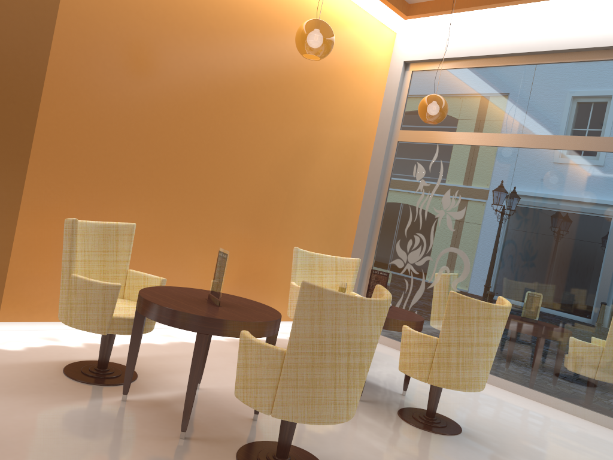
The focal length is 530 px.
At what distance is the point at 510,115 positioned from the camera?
5.74 meters

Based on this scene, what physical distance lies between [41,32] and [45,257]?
166cm

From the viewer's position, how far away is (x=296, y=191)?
5.95m

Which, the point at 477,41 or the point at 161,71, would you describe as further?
the point at 477,41

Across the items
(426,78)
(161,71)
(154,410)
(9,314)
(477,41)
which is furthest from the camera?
(426,78)

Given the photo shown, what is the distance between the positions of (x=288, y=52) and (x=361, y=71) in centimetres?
122

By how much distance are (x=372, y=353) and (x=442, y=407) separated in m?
2.07

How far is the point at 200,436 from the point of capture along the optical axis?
9.64ft

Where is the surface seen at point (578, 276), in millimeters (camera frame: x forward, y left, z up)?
(5091, -2609, -445)

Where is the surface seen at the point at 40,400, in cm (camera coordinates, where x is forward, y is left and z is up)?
(298, 150, -96)

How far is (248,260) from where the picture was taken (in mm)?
5594

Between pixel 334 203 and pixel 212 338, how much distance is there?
227 centimetres

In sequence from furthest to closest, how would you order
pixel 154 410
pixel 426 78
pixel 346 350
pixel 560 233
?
pixel 426 78 > pixel 560 233 > pixel 154 410 > pixel 346 350

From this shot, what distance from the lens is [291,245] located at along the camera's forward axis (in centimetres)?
603

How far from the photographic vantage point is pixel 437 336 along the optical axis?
600 centimetres

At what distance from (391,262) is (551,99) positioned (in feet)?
8.28

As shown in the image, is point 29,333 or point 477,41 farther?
point 477,41

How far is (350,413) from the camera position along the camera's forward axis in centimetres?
263

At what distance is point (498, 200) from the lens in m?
5.71

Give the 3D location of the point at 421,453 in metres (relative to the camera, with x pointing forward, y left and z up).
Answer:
(3.33, -0.72, -1.40)

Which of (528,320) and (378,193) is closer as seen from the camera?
(528,320)

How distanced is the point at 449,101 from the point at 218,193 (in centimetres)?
300

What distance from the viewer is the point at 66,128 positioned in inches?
160
